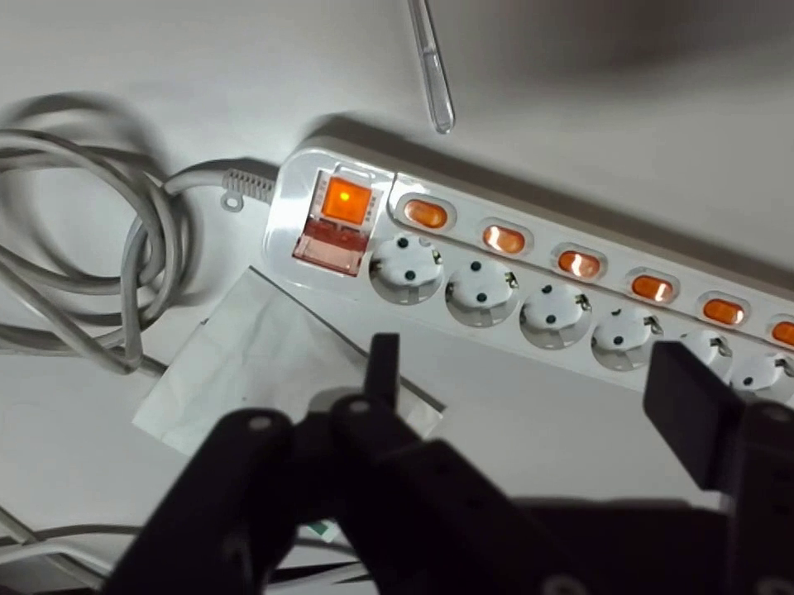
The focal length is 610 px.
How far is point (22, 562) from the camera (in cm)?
44.6
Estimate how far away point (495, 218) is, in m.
0.307
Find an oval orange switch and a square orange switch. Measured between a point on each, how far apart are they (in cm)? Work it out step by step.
Oval orange switch: at (790, 333), depth: about 33.4 cm
Square orange switch: at (345, 205), depth: about 30.5 cm
Offset across the image: about 25.0 cm
Depth offset = 33.4 - 30.5 = 2.9 cm
Distance = sqrt(offset across the image^2 + depth offset^2) = sqrt(25.0^2 + 2.9^2) = 25.2 cm
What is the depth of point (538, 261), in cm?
31.6
